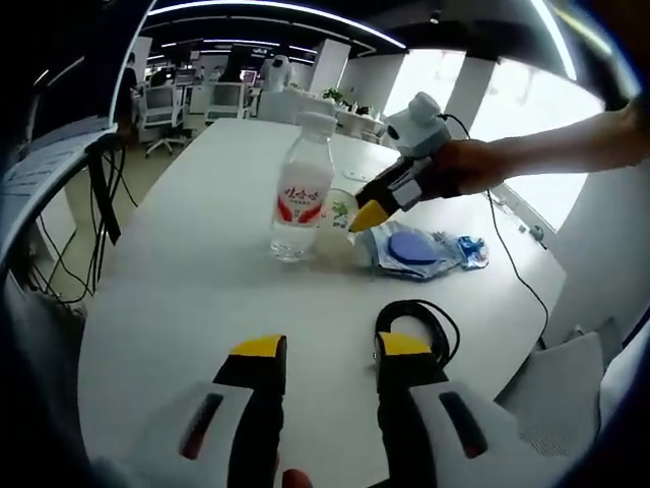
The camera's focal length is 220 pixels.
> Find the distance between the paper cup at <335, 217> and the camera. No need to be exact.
As far as I can tell, the paper cup at <335, 217> is 28 cm from the camera.
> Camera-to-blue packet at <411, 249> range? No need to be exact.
From the lens, the blue packet at <411, 249> is about 35 cm away.
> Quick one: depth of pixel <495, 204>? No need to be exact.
From where the picture was taken, pixel <495, 204> is about 119 cm away.
